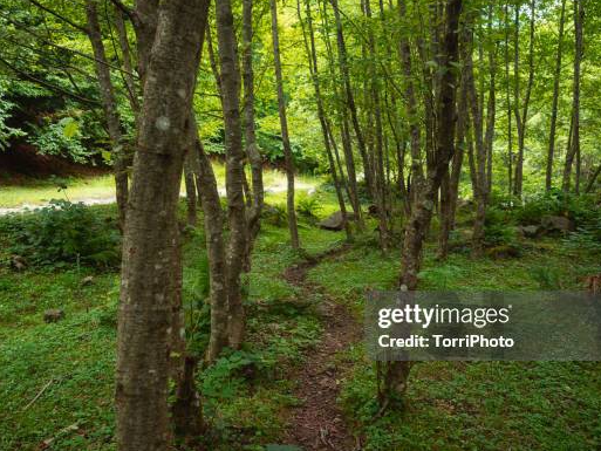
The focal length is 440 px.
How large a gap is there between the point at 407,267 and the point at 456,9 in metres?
2.15

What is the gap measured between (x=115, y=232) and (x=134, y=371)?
9845 millimetres

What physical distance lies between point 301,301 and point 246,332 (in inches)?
57.6

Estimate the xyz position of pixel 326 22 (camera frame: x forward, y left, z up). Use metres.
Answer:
(11.39, -0.66, 5.22)

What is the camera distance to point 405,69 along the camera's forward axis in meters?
7.17

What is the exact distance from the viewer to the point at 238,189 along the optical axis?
4975 millimetres

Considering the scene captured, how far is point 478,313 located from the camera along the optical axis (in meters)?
5.97

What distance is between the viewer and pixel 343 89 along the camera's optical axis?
11372mm

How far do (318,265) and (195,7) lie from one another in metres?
9.31

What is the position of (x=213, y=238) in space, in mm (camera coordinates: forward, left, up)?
(4723, 938, -141)

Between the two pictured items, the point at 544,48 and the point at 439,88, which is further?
the point at 544,48

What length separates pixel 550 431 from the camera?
378 cm

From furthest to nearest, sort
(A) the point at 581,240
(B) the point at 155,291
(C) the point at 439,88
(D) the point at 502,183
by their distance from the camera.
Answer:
1. (D) the point at 502,183
2. (A) the point at 581,240
3. (C) the point at 439,88
4. (B) the point at 155,291

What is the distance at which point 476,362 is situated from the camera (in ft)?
17.1

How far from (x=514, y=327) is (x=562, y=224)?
7389 millimetres

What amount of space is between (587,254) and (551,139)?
20.1ft

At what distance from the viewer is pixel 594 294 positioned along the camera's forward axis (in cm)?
577

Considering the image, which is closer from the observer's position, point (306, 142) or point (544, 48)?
point (544, 48)

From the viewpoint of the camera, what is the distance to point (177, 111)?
2095 mm

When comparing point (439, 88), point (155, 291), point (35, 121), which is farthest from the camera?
point (35, 121)

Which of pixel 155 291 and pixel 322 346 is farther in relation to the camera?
pixel 322 346

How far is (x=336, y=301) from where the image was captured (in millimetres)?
7786

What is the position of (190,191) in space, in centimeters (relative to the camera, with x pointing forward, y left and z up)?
(1391, 350, 107)
